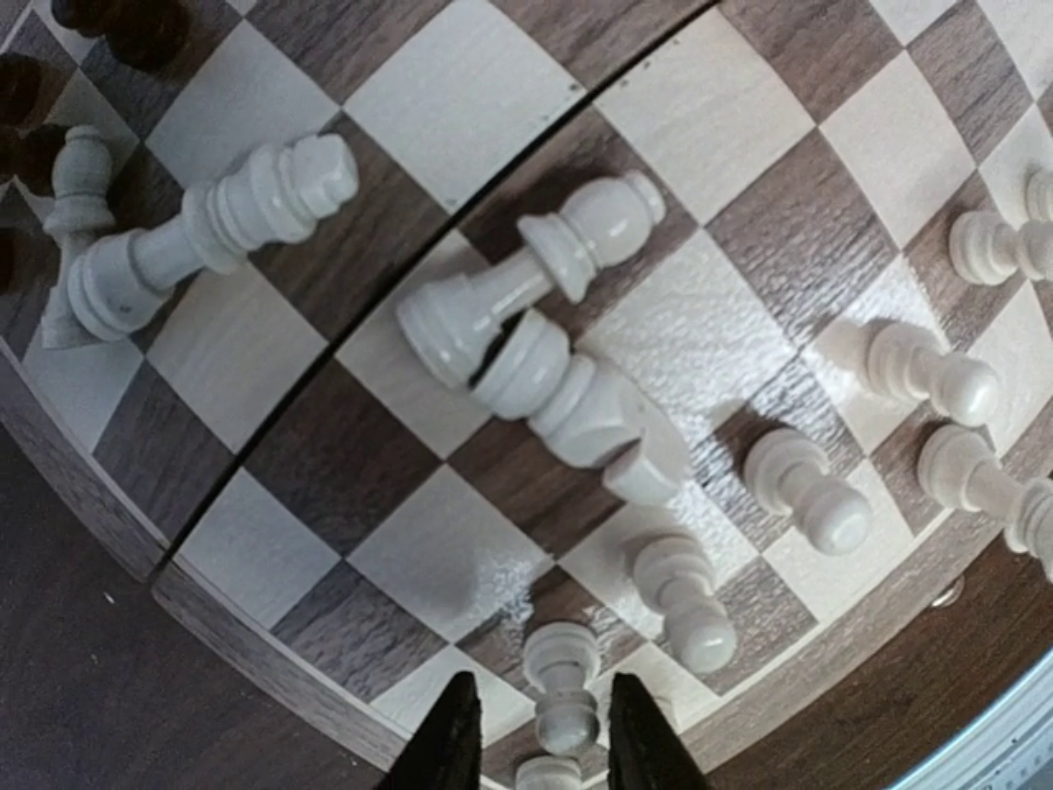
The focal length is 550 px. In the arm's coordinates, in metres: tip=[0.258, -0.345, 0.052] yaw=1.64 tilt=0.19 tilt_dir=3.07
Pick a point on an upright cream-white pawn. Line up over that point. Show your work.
Upright cream-white pawn: pixel (563, 688)
Going straight down, the gripper lands at: (547, 690)
Offset right in the image ≈ 0.004 m
Offset up in the image ≈ -0.002 m
Image right, in the arm's axes = (cos(yaw), sin(yaw)) = (cos(1.64), sin(1.64)) = (-0.069, 0.998)
Image up, in the arm's axes = (-sin(yaw), cos(yaw)) = (-0.998, -0.069)
Move = offset right × image right + offset up × image up = 0.004 × (-0.069, 0.998) + (-0.002) × (-0.998, -0.069) = (0.002, 0.004) m
Goal = tip + move = (0.258, -0.345) + (0.002, 0.004) = (0.260, -0.341) m
Length of the move = √(0.002² + 0.004²) = 0.004 m
Lined up to begin with (within 0.02 m)? 0.004 < 0.02, so yes
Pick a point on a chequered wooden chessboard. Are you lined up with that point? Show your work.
Chequered wooden chessboard: pixel (446, 99)
Going straight down, the gripper lands at: (547, 690)
Offset right in the image ≈ -0.017 m
Offset up in the image ≈ 0.104 m
Image right, in the arm's axes = (cos(yaw), sin(yaw)) = (cos(1.64), sin(1.64)) = (-0.069, 0.998)
Image up, in the arm's axes = (-sin(yaw), cos(yaw)) = (-0.998, -0.069)
Move = offset right × image right + offset up × image up = -0.017 × (-0.069, 0.998) + 0.104 × (-0.998, -0.069) = (-0.103, -0.024) m
Goal = tip + move = (0.258, -0.345) + (-0.103, -0.024) = (0.155, -0.369) m
Length of the move = √((-0.103)² + (-0.024)²) = 0.106 m
Lined up (within 0.02 m)? 0.106 ≥ 0.02, so no
